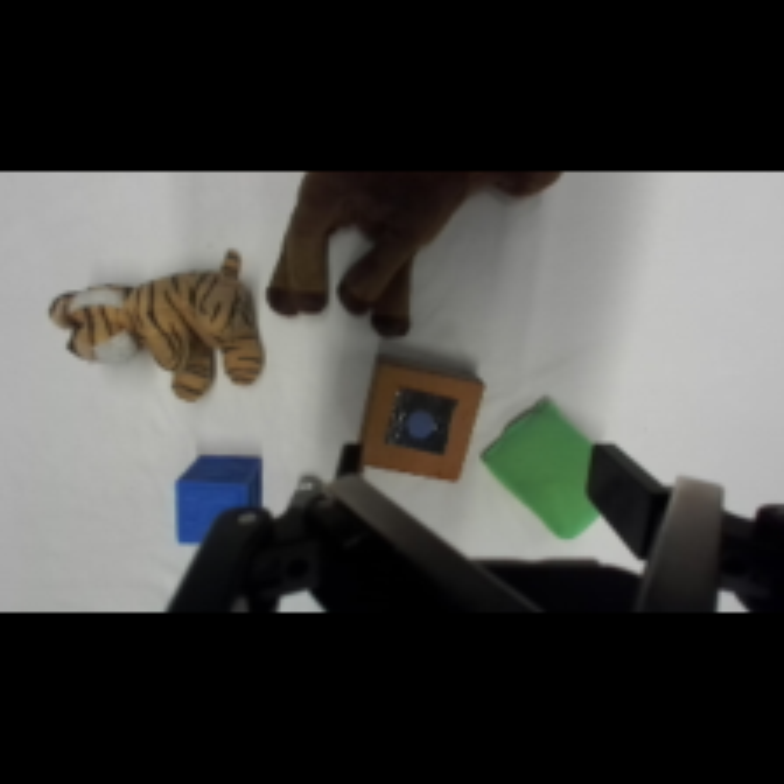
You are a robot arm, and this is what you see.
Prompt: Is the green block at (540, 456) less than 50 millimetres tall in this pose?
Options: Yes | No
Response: No

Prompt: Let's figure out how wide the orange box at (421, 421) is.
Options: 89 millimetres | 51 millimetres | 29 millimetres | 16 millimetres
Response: 89 millimetres

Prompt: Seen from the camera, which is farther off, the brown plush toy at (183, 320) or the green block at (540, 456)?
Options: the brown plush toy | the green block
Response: the green block

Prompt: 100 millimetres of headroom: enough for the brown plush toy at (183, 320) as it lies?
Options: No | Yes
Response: Yes

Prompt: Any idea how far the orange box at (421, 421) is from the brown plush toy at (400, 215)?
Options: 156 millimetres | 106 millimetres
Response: 156 millimetres

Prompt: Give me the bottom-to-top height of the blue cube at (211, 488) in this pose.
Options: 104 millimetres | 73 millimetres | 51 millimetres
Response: 51 millimetres

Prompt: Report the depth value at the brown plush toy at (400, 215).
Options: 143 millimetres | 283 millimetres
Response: 283 millimetres

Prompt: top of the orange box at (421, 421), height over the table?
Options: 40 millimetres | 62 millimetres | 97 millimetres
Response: 40 millimetres

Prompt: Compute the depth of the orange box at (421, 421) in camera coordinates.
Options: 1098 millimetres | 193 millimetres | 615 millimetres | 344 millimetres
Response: 344 millimetres

